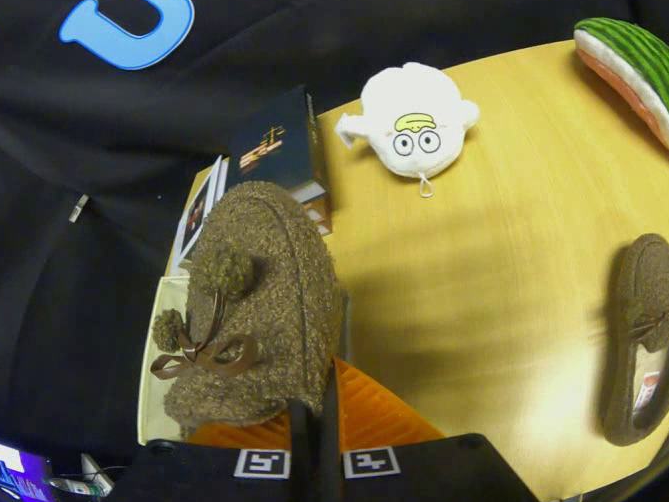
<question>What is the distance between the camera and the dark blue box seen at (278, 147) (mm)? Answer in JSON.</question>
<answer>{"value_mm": 472}</answer>
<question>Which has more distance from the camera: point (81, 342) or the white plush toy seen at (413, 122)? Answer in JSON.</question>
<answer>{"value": "point (81, 342)"}</answer>
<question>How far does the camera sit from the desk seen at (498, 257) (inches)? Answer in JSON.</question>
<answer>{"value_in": 13.7}</answer>
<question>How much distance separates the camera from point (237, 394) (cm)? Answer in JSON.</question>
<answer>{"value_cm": 10.3}</answer>
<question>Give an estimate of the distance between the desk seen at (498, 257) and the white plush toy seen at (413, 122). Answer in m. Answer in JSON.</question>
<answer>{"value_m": 0.219}</answer>
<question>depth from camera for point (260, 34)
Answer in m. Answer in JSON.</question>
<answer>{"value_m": 0.553}</answer>
